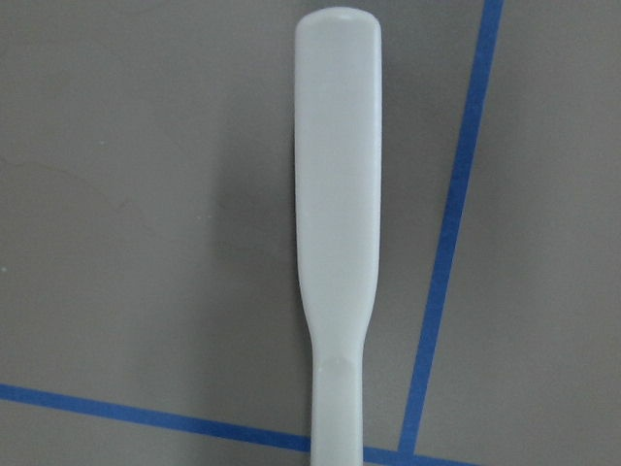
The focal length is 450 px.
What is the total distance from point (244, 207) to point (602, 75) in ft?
0.69

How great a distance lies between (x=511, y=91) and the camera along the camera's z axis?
0.24 meters

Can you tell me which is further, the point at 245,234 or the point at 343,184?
the point at 245,234

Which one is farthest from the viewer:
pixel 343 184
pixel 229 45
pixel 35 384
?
pixel 35 384

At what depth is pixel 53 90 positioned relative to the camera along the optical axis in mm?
255

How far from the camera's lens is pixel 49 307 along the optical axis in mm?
273

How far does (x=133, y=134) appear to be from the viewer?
25.6 centimetres

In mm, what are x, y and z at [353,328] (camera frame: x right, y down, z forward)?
(22, 50, 231)

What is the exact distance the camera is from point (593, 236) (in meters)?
0.25

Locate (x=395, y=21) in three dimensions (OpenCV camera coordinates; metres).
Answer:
(0.045, -0.113, 0.242)

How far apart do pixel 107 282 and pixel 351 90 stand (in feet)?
0.59

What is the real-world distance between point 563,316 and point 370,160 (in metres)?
0.15

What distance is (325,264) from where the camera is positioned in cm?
22.5

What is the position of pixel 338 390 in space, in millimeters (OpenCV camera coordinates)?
(14, 84, 236)

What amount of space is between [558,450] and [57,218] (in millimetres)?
331

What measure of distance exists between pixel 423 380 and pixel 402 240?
3.38 inches

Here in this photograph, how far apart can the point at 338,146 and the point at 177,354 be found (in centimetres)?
16.1

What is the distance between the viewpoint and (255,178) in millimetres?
257

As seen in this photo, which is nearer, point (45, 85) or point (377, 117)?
point (377, 117)

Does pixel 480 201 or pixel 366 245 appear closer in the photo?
pixel 366 245

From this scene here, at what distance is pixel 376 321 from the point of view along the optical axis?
10.42 inches

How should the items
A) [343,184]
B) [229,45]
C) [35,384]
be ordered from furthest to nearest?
[35,384]
[229,45]
[343,184]

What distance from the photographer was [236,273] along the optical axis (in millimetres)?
265
